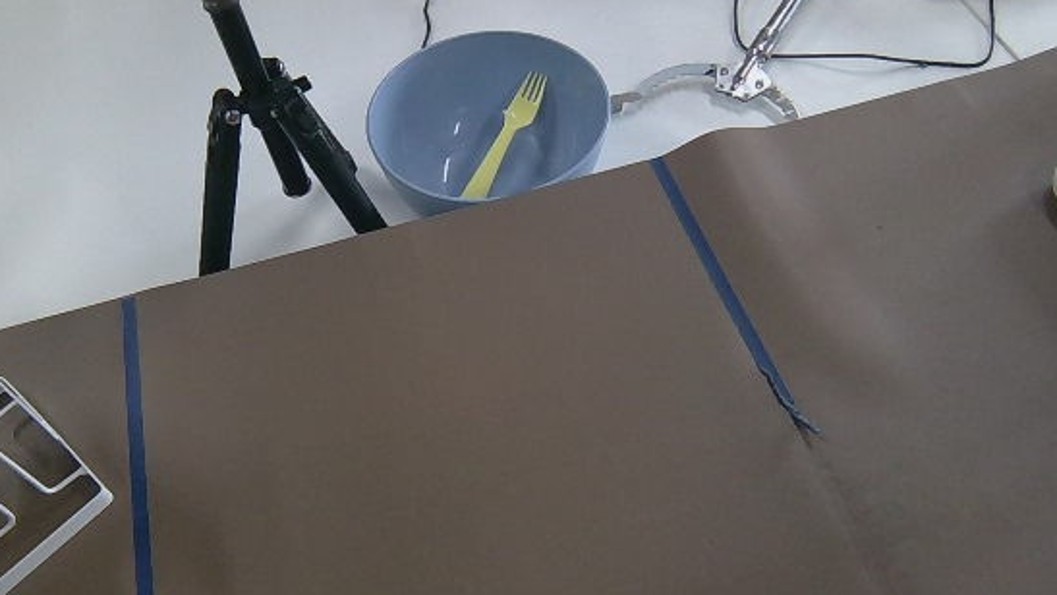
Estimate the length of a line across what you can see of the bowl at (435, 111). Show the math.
Real span ≈ 19.5 cm
Edges: (369, 144), (605, 85)
Apparent span = √((605 − 369)² + (144 − 85)²) = 243 px
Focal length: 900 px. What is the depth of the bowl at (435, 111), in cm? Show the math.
Distance from the camera = focal length × real span ÷ apparent span = 900 × 19.5 ÷ 243 = 72.2 cm
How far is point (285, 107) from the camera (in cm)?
61.6
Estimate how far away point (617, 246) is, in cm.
62.5
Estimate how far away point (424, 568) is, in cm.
51.7
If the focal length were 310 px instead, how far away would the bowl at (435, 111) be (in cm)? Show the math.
Distance from the camera = focal length × real span ÷ apparent span = 310 × 19.5 ÷ 243 = 24.9 cm
